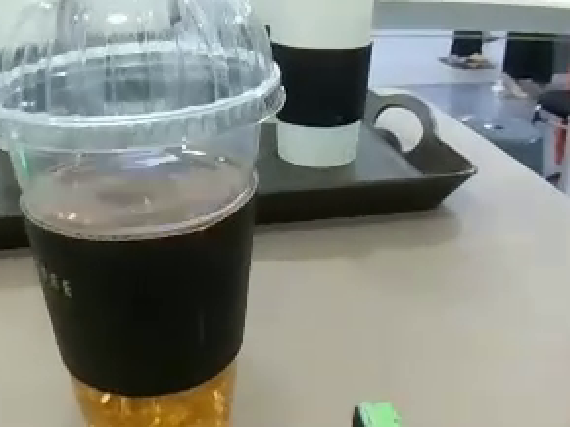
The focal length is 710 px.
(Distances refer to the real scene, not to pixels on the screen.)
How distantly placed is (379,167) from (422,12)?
1.340 m

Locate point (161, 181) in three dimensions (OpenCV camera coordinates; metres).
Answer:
(-0.033, -0.009, 0.187)

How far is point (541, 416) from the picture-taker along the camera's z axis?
0.290 metres

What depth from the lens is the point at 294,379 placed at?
0.314m

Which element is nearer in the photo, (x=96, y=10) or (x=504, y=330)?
(x=96, y=10)

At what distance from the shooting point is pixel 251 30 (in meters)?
0.205

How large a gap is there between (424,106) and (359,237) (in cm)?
18.3

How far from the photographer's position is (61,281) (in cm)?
20.4

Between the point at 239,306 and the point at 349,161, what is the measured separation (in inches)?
13.09

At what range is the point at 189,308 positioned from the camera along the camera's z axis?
0.694 feet

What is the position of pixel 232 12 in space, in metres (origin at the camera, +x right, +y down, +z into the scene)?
(-0.014, -0.059, 0.202)

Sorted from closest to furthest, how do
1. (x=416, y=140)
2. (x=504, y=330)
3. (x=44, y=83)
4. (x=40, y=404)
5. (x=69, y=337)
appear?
(x=44, y=83)
(x=69, y=337)
(x=40, y=404)
(x=504, y=330)
(x=416, y=140)

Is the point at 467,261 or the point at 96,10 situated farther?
the point at 467,261

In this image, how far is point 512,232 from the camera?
45.7 cm

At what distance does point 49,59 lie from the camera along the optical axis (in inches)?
7.05

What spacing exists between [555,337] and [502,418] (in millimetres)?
75

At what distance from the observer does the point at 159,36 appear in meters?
0.187

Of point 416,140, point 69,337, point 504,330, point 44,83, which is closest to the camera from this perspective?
point 44,83

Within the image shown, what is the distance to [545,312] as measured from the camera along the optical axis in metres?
0.367

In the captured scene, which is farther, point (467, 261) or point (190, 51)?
point (467, 261)

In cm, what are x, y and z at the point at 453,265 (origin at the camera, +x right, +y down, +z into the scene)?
(10.0, 3.0, 41.4)

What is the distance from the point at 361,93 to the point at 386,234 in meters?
0.125
